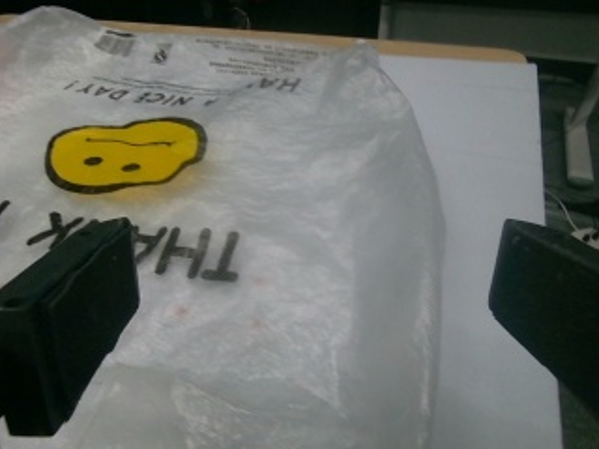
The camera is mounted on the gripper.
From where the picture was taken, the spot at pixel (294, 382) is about 15.7cm away.
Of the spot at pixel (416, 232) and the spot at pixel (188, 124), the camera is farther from the spot at pixel (188, 124).
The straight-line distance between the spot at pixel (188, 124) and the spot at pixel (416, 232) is 17.9cm.
